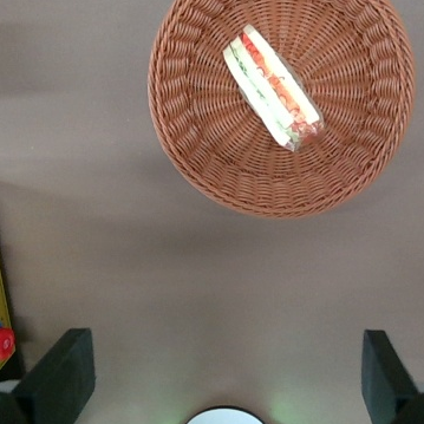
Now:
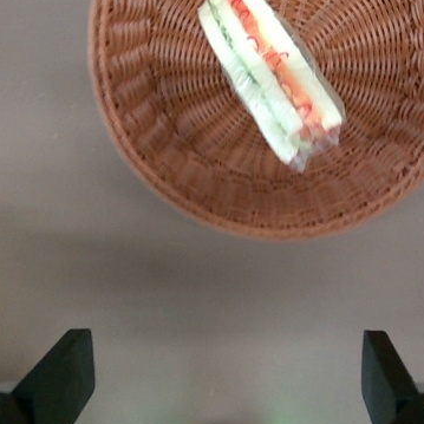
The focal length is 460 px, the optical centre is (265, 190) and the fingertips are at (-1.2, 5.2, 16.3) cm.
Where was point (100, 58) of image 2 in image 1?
[156, 82]
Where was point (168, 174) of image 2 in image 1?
[197, 167]
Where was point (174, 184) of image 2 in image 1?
[201, 175]
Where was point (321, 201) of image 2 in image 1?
[309, 189]
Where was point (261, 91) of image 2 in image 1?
[266, 101]
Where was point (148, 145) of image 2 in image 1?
[184, 146]
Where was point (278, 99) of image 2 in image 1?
[277, 106]
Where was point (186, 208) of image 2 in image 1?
[209, 191]
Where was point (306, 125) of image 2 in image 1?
[296, 121]
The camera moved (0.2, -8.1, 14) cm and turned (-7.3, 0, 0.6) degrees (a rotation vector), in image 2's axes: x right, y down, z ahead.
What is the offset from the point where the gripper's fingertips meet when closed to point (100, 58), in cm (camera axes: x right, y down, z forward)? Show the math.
Same point in image 1: (156, 82)
Lens distortion: small
With the camera's turn undone = (156, 82) rotated by (7.3, 0, -0.6) degrees = (150, 19)
Shift in x = 150 - 100 = 50 px
Pixels from centre = 150 - 265 = -115 px
Depth = (focal length × move right - pixels from centre × move ahead) / shift = (460 × 0.2 - (-115) × 14) / 50 = (92 - (-1610)) / 50 = 1702 / 50 = 34.0 cm
Right of the camera = (x - centre x) × depth / focal length = (100 - 265) × 34.0 / 460 = -12.2 cm
Down from the camera = (y - centre y) × depth / focal length = (58 - 190) × 34.0 / 460 = -9.8 cm
Offset = (right, down, depth) - fingertips = (-12.2, -9.8, 34.0) - (-1.2, 5.2, 16.3) = (-11.0, -15.0, 17.7) cm
Between the fingers? no
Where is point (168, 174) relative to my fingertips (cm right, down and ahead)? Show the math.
Same point in image 1: (197, 167)
Lens distortion: small
With the camera's turn undone = (197, 167) rotated by (7.3, 0, -0.6) degrees = (195, 108)
Shift in y = 108 - 174 = -66 px
Pixels from centre = 108 - 190 = -82 px
Depth = (focal length × move down - pixels from centre × move ahead) / shift = (460 × (-8.1) - (-82) × 14) / (-66) = (-3726 - (-1148)) / (-66) = -2578 / (-66) = 39.1 cm
Right of the camera = (x - centre x) × depth / focal length = (168 - 265) × 39.1 / 460 = -8.2 cm
Down from the camera = (y - centre y) × depth / focal length = (174 - 190) × 39.1 / 460 = -1.4 cm
Offset = (right, down, depth) - fingertips = (-8.2, -1.4, 39.1) - (-1.2, 5.2, 16.3) = (-7.0, -6.6, 22.8) cm
Between the fingers? no
